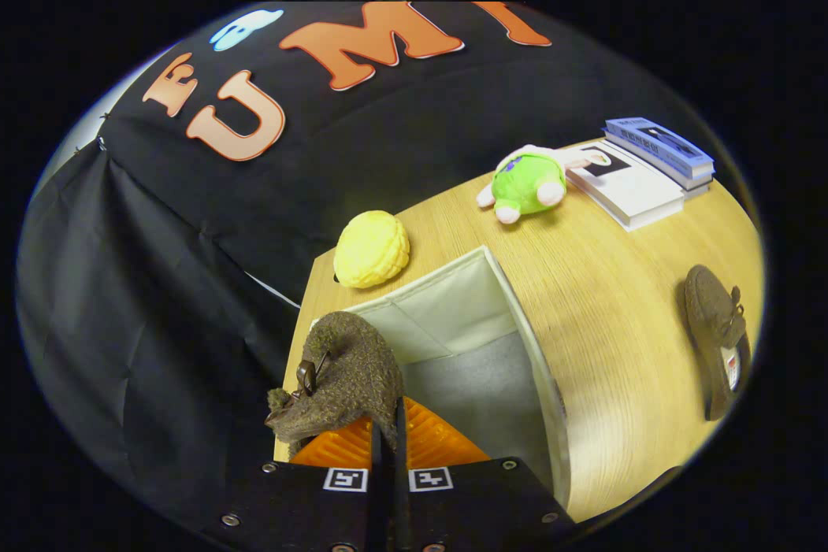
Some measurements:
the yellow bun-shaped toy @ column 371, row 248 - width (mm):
145
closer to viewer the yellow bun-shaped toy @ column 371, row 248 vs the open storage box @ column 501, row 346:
open storage box
